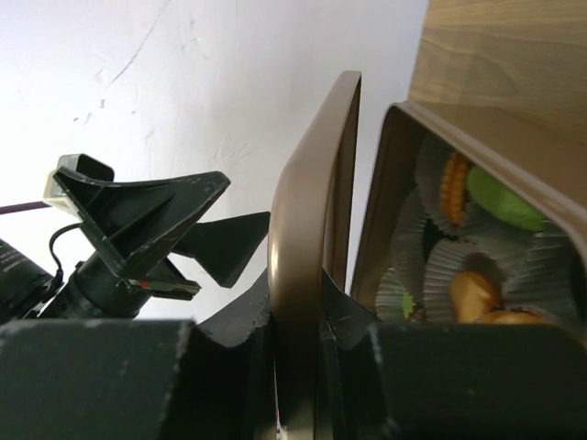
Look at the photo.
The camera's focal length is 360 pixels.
Q: Next: the spot at x=502, y=190 or the lid at x=308, y=274, which is closer to the camera?
A: lid at x=308, y=274
Q: Distance from camera: which is greater, the spot at x=516, y=166 or the tin at x=394, y=183?
A: tin at x=394, y=183
Q: I'd like to know the distance between the tin at x=394, y=183 and the spot at x=487, y=364. (in mm) A rough figure will do. Just the number.
A: 237
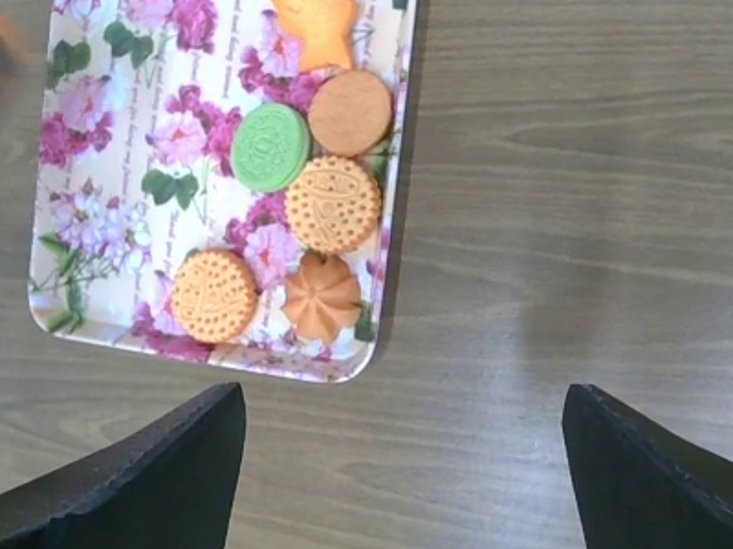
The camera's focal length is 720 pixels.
Q: Next: the tray at x=101, y=226 or the spot at x=543, y=537, which is closer to the camera?
A: spot at x=543, y=537
Q: Distance from camera: which is greater, the spot at x=131, y=178 or the spot at x=634, y=421?
A: spot at x=131, y=178
Q: I'd like to know the distance between the spot at x=634, y=421 and the tray at x=101, y=226. (in mm) A rough figure will do. Just the number.
A: 360
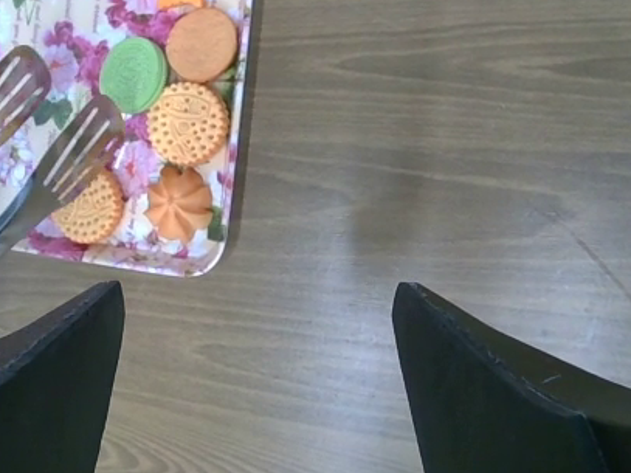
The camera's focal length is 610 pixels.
Q: Next: the spot at x=506, y=44 or the spot at x=127, y=225, which is closer to the camera?
A: spot at x=506, y=44
Q: Distance from camera: which is greater, the spot at x=55, y=416 or the spot at x=220, y=424?
A: spot at x=220, y=424
Q: I'd like to know the distance between the spot at x=255, y=53 and the spot at x=220, y=424. (in mm) A rough figure will do. Just the number.
A: 215
